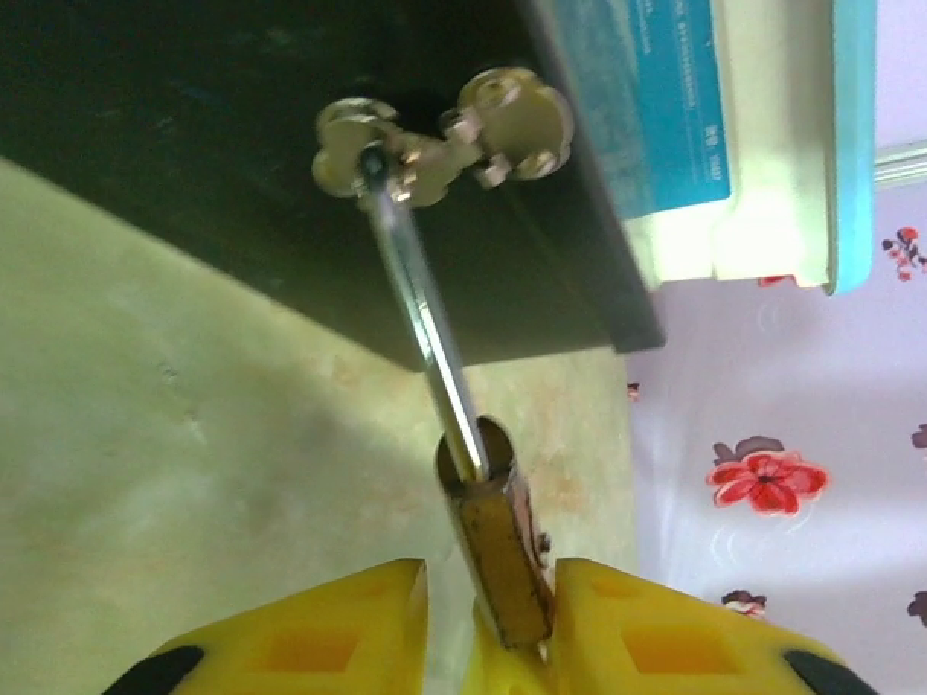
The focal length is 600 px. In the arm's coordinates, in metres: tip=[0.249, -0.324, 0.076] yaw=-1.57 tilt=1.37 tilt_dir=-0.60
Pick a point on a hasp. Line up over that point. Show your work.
Hasp: pixel (436, 145)
Spot straight below the gripper: (188, 561)
Offset right in the image ≈ -0.039 m (measured parallel to the ground, though from here the point appears right of the landing spot)
Offset up in the image ≈ 0.047 m
Image right, in the arm's axes = (cos(yaw), sin(yaw)) = (cos(-1.57), sin(-1.57)) = (0.001, -1.000)
Image up, in the arm's axes = (-sin(yaw), cos(yaw)) = (1.000, 0.001)
Move = offset right × image right + offset up × image up = -0.039 × (0.001, -1.000) + 0.047 × (1.000, 0.001) = (0.047, 0.039) m
New position = tip + move = (0.249, -0.324) + (0.047, 0.039) = (0.296, -0.285) m
Distance to move = √(0.047² + 0.039²) = 0.061 m
Lined up before moving (within 0.02 m)? 0.061 ≥ 0.02, so no
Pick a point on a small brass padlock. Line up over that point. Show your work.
Small brass padlock: pixel (496, 557)
Spot straight below the gripper: (188, 561)
Offset right in the image ≈ -0.010 m (measured parallel to the ground, though from here the point appears right of the landing spot)
Offset up in the image ≈ -0.002 m
Image right, in the arm's axes = (cos(yaw), sin(yaw)) = (cos(-1.57), sin(-1.57)) = (0.001, -1.000)
Image up, in the arm's axes = (-sin(yaw), cos(yaw)) = (1.000, 0.001)
Move = offset right × image right + offset up × image up = -0.010 × (0.001, -1.000) + (-0.002) × (1.000, 0.001) = (-0.002, 0.010) m
New position = tip + move = (0.249, -0.324) + (-0.002, 0.010) = (0.247, -0.314) m
Distance to move = √((-0.002)² + 0.010²) = 0.010 m
Lined up before moving (within 0.02 m)? 0.010 < 0.02, so yes
